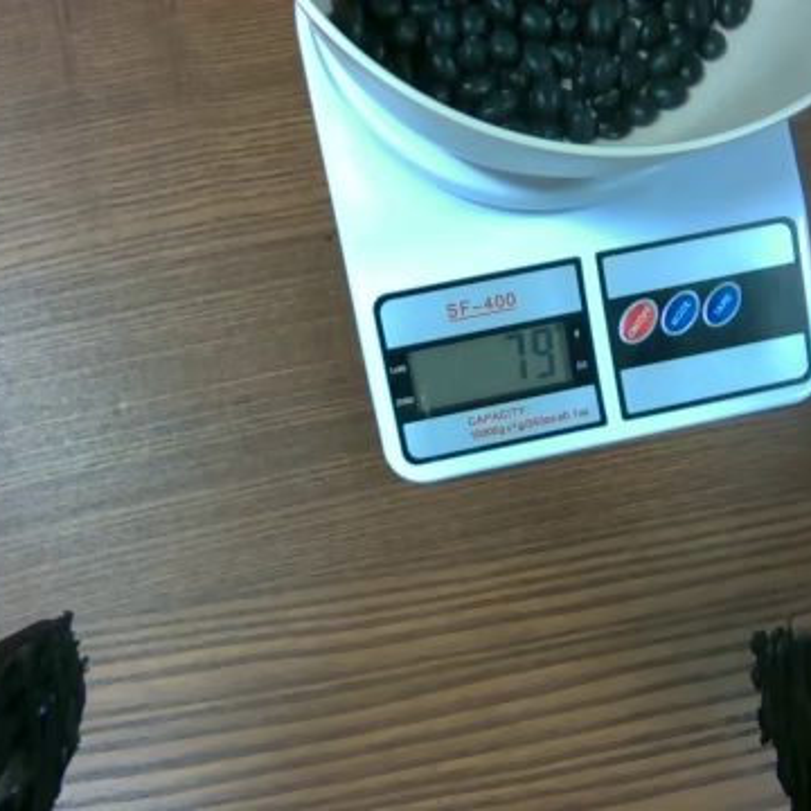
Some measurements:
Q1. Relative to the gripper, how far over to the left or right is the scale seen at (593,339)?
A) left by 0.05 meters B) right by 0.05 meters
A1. B

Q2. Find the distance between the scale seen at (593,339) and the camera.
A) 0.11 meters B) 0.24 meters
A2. B

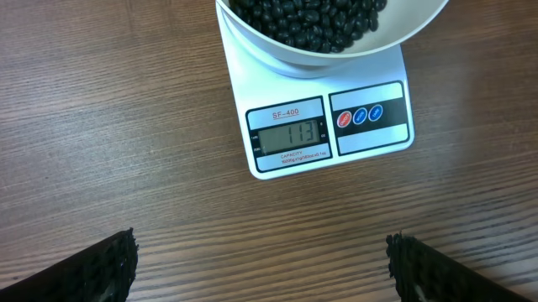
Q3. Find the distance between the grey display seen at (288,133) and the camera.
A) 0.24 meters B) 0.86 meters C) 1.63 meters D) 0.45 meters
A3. A

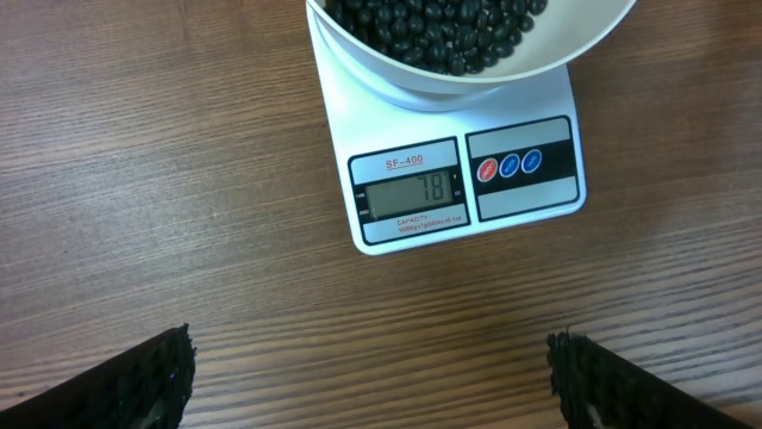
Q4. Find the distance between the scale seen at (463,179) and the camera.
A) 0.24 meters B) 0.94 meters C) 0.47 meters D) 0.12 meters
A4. A

